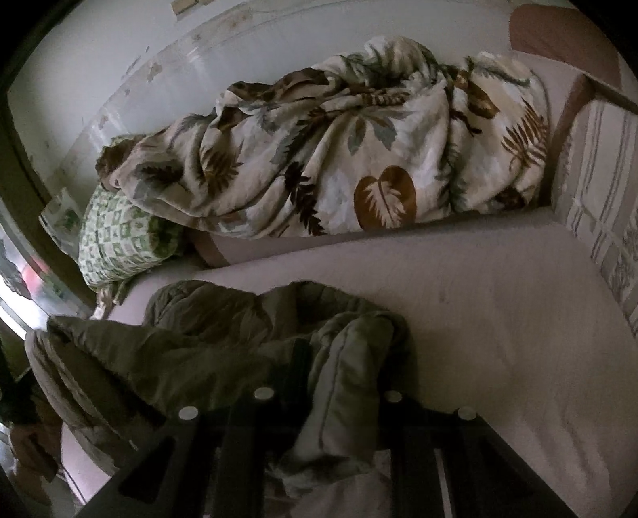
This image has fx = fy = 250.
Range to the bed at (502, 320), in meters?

0.272

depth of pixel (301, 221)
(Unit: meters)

0.466

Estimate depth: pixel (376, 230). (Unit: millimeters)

481

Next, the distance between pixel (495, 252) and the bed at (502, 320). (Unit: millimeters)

137

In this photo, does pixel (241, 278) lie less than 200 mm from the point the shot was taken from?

no

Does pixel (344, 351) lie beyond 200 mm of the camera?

no

